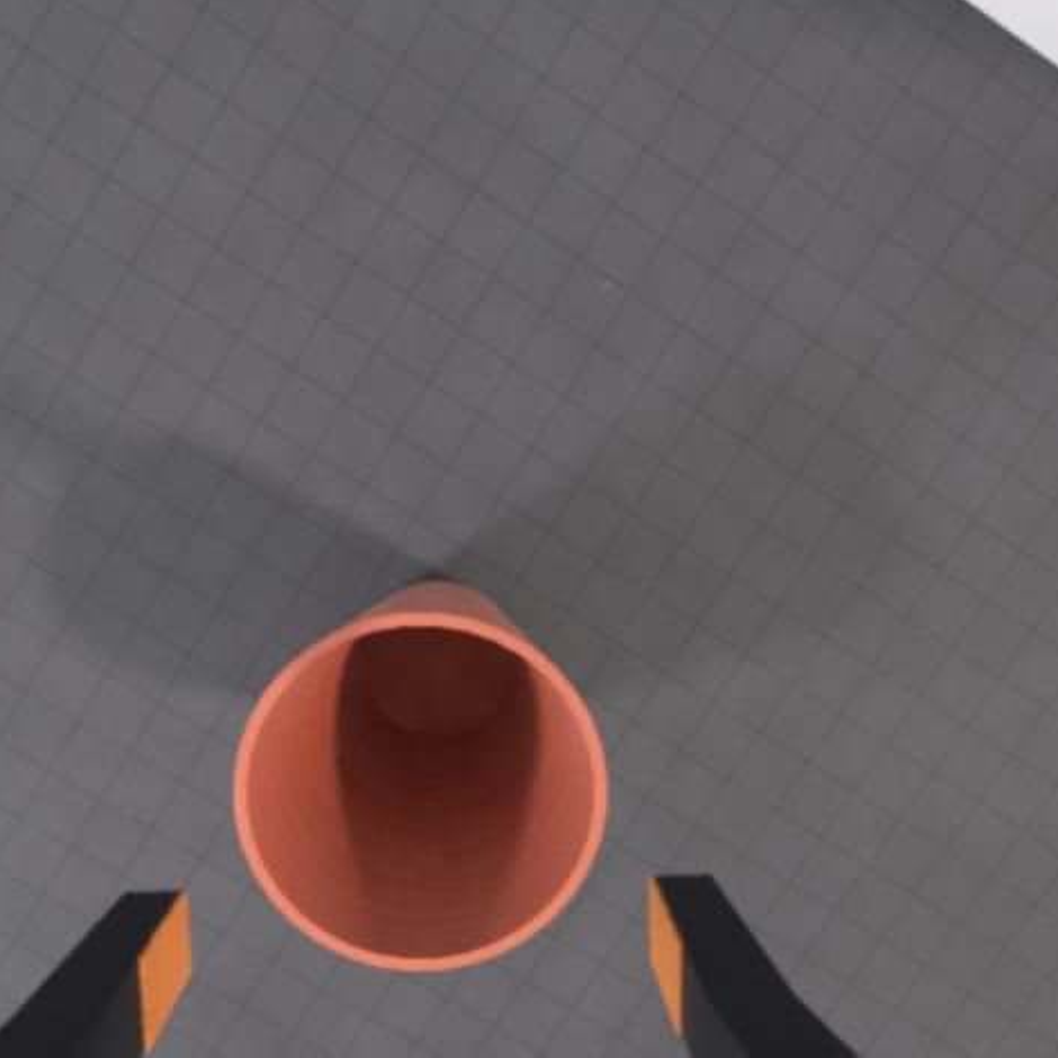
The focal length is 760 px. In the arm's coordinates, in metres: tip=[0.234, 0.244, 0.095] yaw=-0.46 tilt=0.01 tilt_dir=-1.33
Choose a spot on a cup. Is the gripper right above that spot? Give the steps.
Cup: at (422, 784)
Going straight down, the gripper lands at: (445, 644)
Offset right in the image ≈ -0.008 m
Offset up in the image ≈ -0.040 m
Image right, in the arm's axes = (cos(yaw), sin(yaw)) = (cos(-0.46), sin(-0.46)) = (0.896, -0.444)
Image up, in the arm's axes = (-sin(yaw), cos(yaw)) = (0.444, 0.896)
Move = offset right × image right + offset up × image up = -0.008 × (0.896, -0.444) + (-0.040) × (0.444, 0.896) = (-0.025, -0.032) m
Goal = tip + move = (0.234, 0.244) + (-0.025, -0.032) = (0.209, 0.212) m
Distance to move = √((-0.025)² + (-0.032)²) = 0.041 m
Lined up (within 0.02 m)? 0.041 ≥ 0.02, so no
